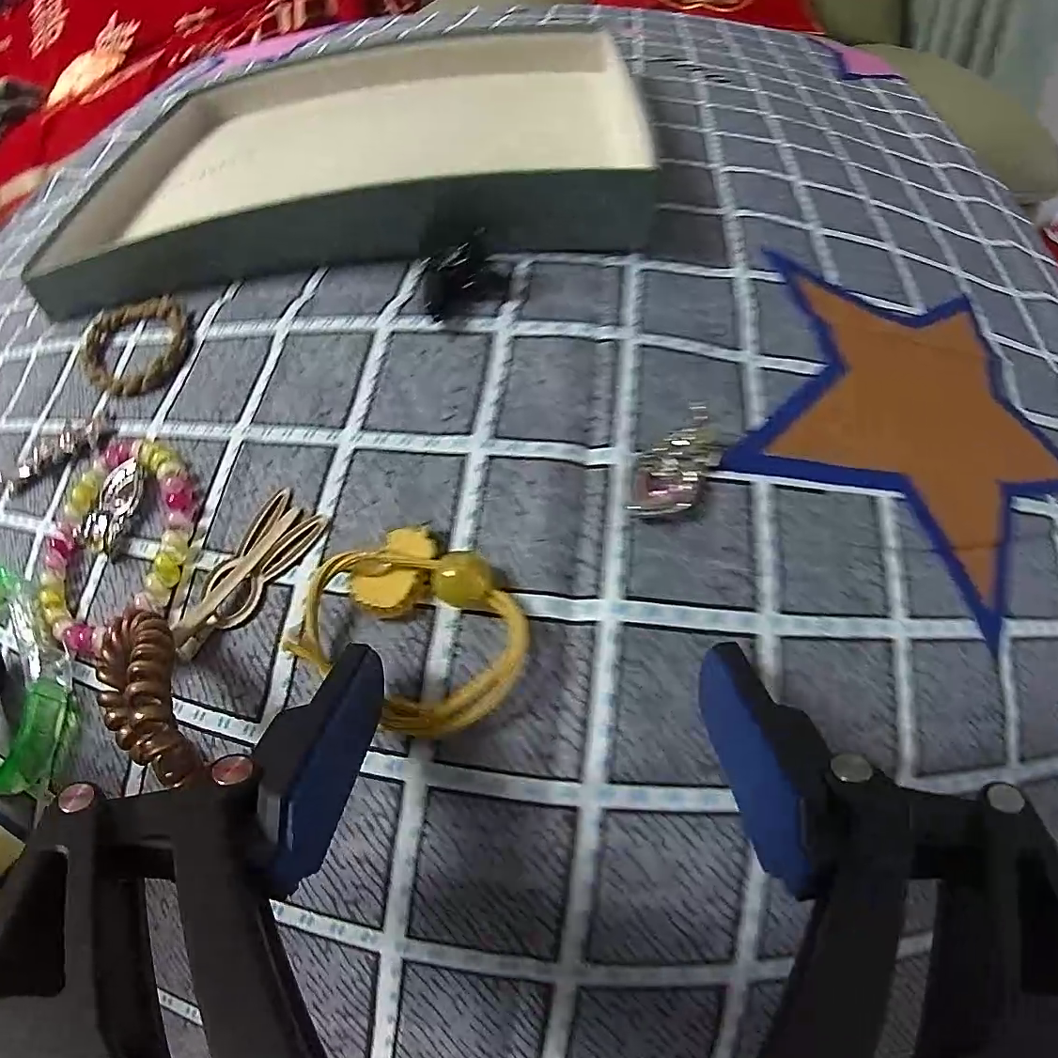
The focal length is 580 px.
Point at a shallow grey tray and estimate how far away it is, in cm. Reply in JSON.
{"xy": [520, 135], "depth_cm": 23.9}
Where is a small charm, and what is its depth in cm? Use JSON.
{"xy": [672, 471], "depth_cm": 14.8}
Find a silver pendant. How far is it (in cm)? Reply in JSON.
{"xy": [113, 513], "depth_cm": 14.7}
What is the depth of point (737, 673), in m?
0.10
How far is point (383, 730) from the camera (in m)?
0.12
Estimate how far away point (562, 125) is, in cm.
24.4
